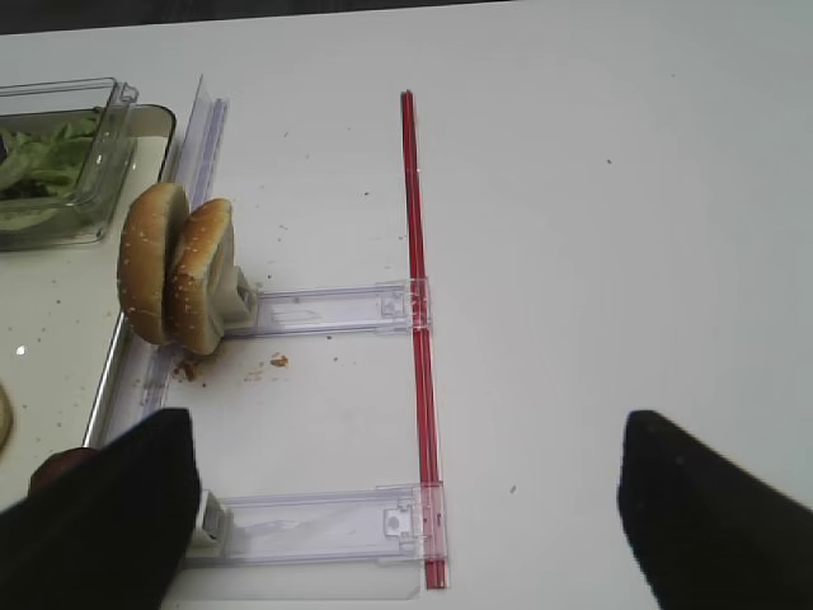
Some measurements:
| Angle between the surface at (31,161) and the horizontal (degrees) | 10° |
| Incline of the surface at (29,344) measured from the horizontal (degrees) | 0° |
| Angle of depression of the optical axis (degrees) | 55° |
